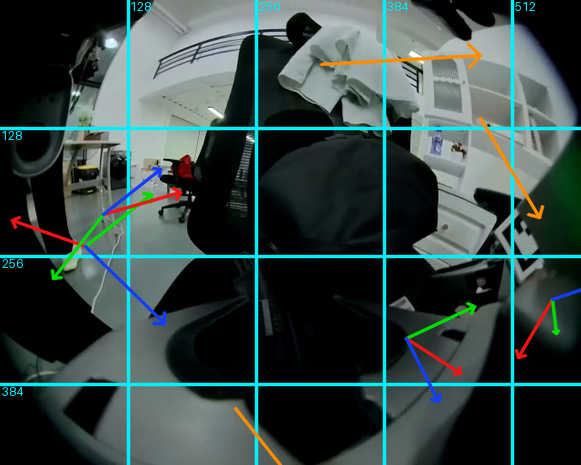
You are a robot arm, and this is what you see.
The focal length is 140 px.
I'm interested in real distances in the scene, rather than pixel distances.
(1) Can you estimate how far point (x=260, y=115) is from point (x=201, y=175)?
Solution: Approximately 1.381 metres
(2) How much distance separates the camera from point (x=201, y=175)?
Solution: Approximately 1.196 metres
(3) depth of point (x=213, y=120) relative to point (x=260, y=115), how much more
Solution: Approximately 0.874 metres
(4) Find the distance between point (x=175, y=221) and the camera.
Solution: Approximately 1.211 metres
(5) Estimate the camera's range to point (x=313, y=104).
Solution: Approximately 0.197 metres
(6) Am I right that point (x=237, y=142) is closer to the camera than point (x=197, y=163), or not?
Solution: Yes
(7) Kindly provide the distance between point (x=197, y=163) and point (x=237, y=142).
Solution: Approximately 1.423 metres
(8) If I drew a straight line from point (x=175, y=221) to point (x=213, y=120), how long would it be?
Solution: Approximately 1.135 metres
